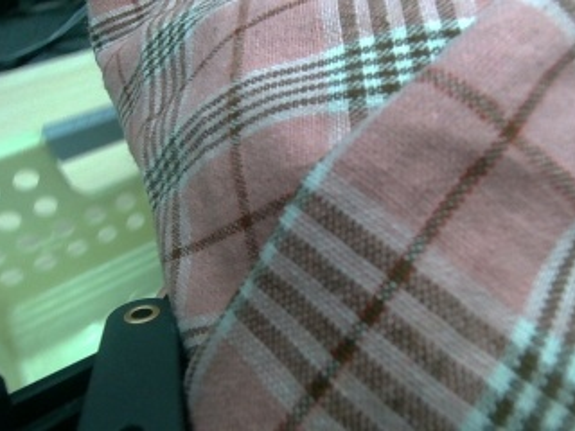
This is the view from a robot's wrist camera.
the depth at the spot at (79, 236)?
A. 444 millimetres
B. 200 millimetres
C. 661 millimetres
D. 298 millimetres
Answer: B
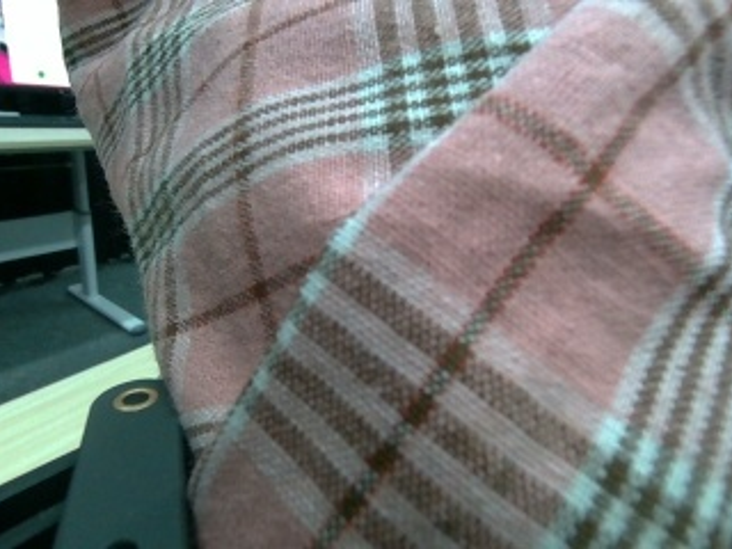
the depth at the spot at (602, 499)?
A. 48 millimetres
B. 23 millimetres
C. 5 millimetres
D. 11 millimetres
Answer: A
